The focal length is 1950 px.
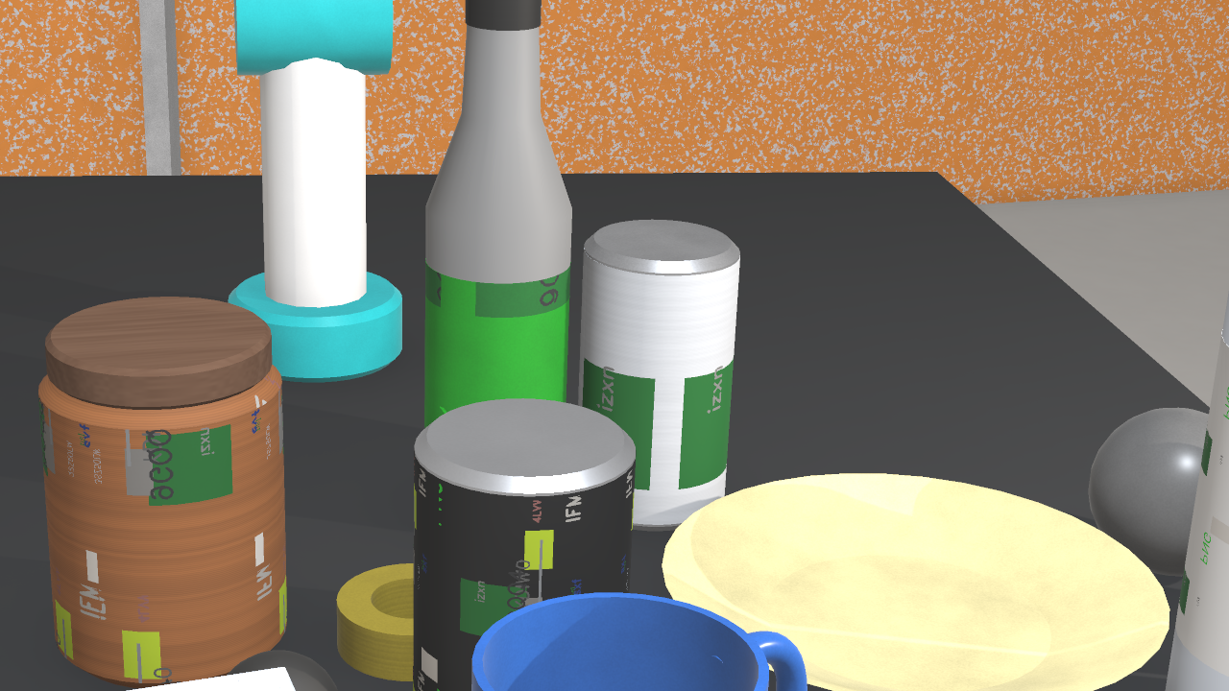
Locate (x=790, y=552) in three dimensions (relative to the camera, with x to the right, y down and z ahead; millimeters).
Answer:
(73, 86, 806)

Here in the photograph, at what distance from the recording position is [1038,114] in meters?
3.679

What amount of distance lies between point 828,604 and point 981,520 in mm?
92

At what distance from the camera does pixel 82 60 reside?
3.086 m

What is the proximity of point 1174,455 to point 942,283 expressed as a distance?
39.7 centimetres

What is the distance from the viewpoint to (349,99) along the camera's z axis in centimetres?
95.4

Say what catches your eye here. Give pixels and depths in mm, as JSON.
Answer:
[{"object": "bottle", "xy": [497, 229], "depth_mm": 772}, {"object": "can", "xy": [662, 357], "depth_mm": 804}]

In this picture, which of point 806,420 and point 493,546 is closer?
point 493,546

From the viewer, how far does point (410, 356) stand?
1020mm

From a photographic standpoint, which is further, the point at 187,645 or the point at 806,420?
the point at 806,420

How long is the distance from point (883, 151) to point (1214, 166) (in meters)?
0.730

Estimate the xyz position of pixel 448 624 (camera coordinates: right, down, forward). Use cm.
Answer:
(-5.5, 9.2, 64.1)

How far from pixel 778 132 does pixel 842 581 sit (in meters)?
2.777

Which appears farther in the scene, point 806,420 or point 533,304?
point 806,420

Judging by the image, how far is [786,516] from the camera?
82.0cm

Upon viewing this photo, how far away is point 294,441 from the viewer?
0.910m

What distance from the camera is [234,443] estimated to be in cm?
67.3

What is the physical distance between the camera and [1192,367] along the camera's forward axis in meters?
2.921
